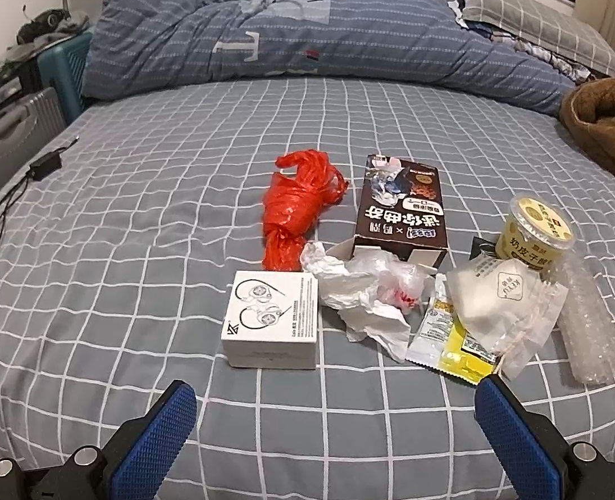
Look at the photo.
[request] Can you tell how far the grey checked bed at 112,235 is from the camera (inches)? Round it.
[reply] ~15 inches.
[request] please estimate depth for the rolled blue duvet at 315,39
(Unit: inches) Round it.
[reply] ~31 inches.
[request] i need the depth for the dark snack box at 401,209
(Unit: inches) Round it.
[reply] ~14 inches.
[request] Estimate depth: the yellow sachet at 456,346. (Unit: inches) Round it.
[reply] ~10 inches.
[request] What's the depth of the bubble-wrap roll at 584,313 in this frame (inches)? Round it.
[reply] ~9 inches.
[request] Is the distance from the camera to the white earphone box at 273,319 greater than the distance to the yellow yogurt cup at 533,231?
[reply] No.
[request] For this image, is the white drawstring pouch at 500,297 less than 5 inches away from the camera?
[reply] No.
[request] At what distance from the camera does the red plastic bag at 295,207 appear (inches)? Round it.
[reply] ~14 inches.
